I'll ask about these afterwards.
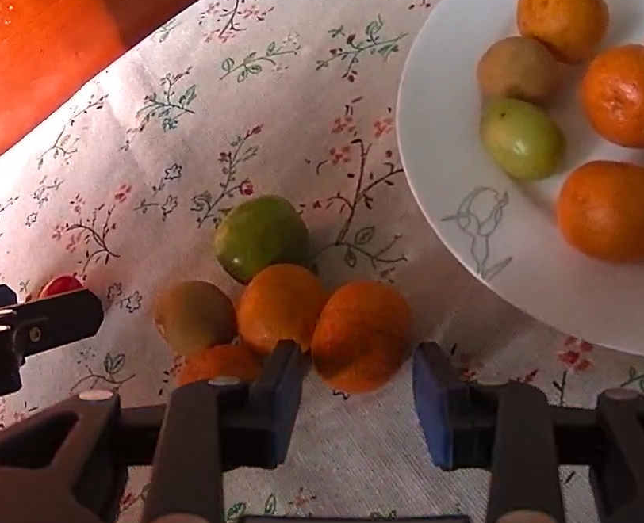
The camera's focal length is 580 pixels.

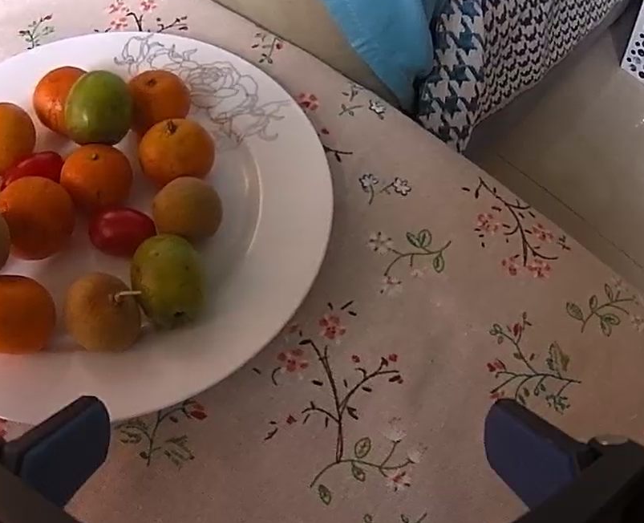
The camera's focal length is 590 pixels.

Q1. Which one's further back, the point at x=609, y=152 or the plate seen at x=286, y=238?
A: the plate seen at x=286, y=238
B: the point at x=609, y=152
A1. B: the point at x=609, y=152

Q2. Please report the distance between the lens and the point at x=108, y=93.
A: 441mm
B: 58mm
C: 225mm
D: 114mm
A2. C: 225mm

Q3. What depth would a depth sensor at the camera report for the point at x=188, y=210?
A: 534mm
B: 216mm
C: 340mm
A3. B: 216mm

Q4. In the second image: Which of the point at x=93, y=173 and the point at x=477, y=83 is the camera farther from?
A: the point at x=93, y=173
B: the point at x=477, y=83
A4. B: the point at x=477, y=83

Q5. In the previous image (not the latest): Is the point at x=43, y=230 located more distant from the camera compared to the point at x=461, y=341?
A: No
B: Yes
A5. B: Yes

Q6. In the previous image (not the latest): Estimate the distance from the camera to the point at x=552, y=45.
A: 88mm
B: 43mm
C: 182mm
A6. C: 182mm

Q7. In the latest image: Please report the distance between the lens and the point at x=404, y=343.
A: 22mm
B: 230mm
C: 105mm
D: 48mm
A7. B: 230mm

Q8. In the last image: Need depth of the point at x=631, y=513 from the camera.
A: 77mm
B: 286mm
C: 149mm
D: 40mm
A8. A: 77mm

